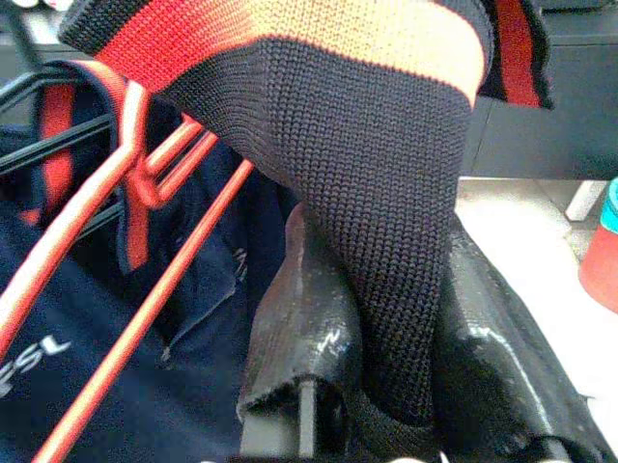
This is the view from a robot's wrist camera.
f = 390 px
In camera coordinates, the black knit garment at (x=386, y=164) has a depth of 6 centimetres.
A straight line from pixel (x=436, y=82) to pixel (x=323, y=237) would be 3 centimetres long.
Measured point to point, the black knit garment at (x=386, y=164) and pixel (x=152, y=67) are 5 centimetres apart.
Between pixel (x=562, y=233) and pixel (x=436, y=82), the object deeper in the scene is pixel (x=562, y=233).
Pixel (x=65, y=116) has a depth from the camera of 19 centimetres.
The depth at pixel (x=152, y=67) is 8 centimetres.
Checking pixel (x=559, y=255) against pixel (x=234, y=112), the one with less depth is pixel (x=234, y=112).
